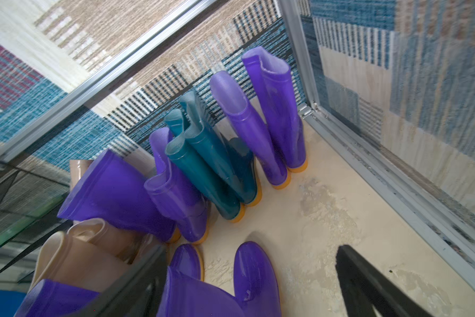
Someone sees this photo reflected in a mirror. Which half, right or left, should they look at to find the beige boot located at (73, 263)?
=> right
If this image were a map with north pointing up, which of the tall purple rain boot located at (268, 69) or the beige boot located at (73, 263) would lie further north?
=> the tall purple rain boot
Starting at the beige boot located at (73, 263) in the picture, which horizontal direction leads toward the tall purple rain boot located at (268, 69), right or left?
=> right
